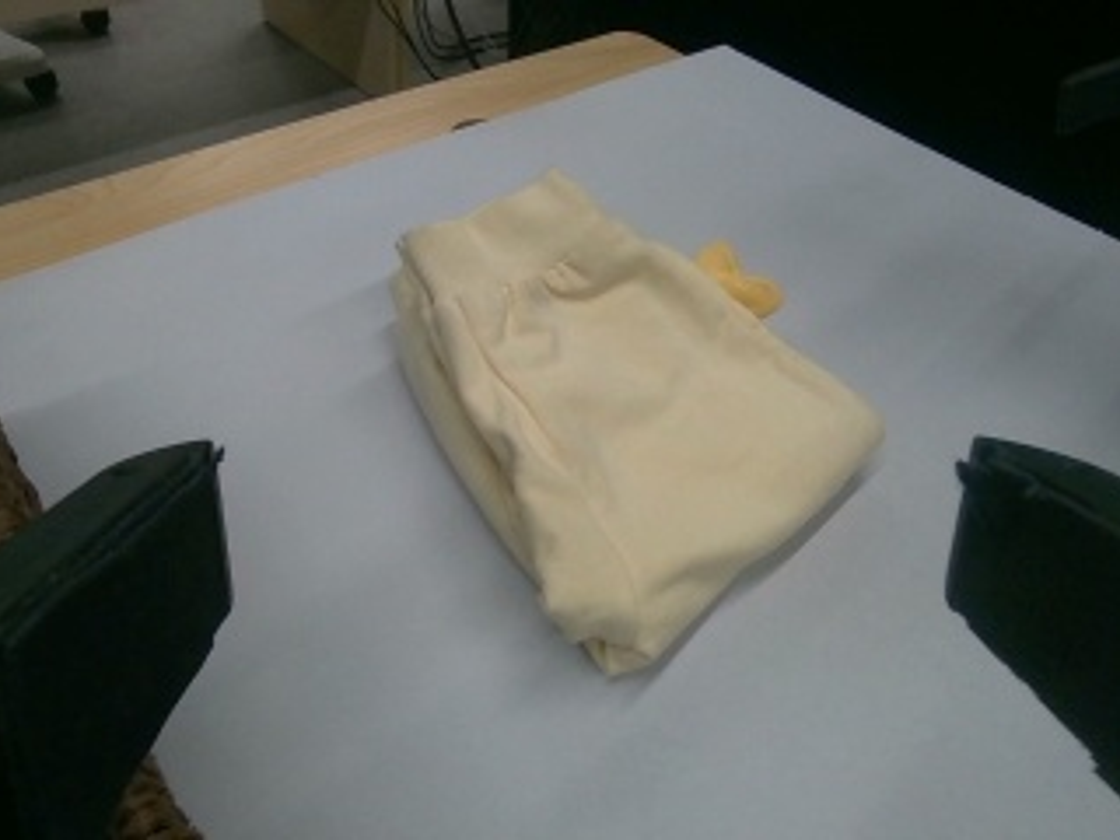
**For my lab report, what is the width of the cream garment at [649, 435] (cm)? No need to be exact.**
18 cm

